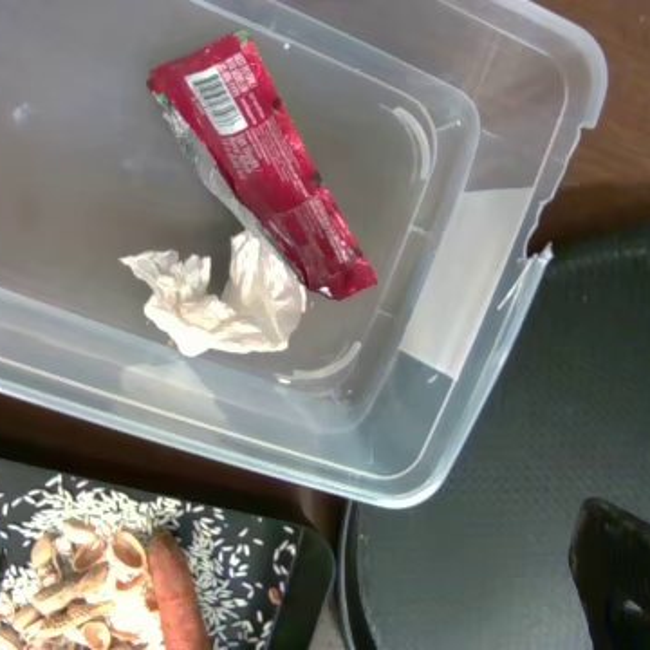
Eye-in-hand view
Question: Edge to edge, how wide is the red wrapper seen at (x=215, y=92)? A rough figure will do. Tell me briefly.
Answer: About 0.05 m across.

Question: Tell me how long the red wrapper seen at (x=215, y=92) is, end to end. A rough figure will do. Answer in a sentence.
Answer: It comes to about 0.13 m.

